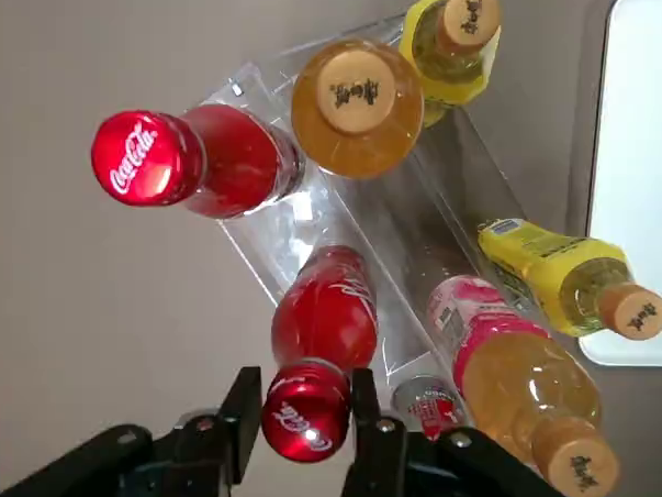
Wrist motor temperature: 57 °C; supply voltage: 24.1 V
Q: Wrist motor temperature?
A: 57 °C
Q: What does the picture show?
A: It shows a view from above of red Coca-Cola bottles and other bottles with orange caps around a clear stand, with a black gripper at the bottom and a white object at the right edge.
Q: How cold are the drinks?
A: Can't tell from a photo.
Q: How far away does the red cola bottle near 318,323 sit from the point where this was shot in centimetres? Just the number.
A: 18.0
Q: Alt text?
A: A black gripper reaches toward drink bottles around a clear plastic stand on a grey surface.
